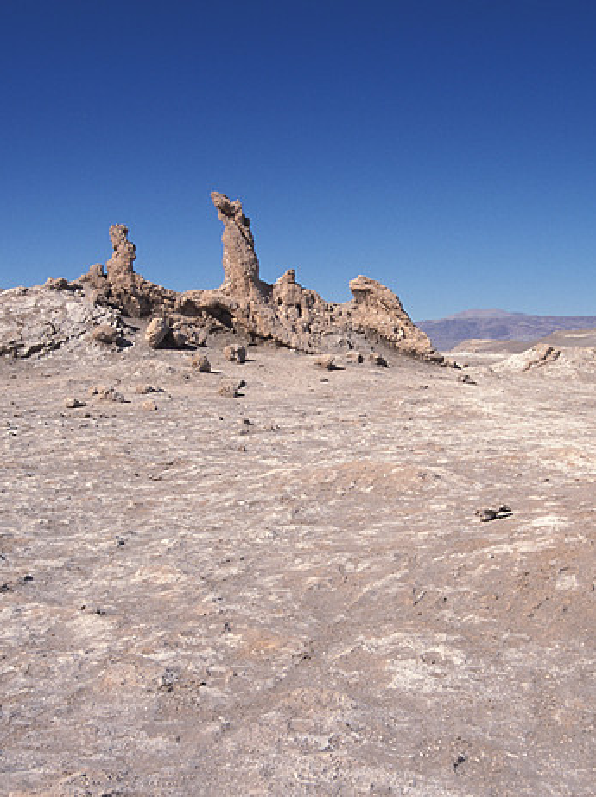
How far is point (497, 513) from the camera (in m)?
4.58
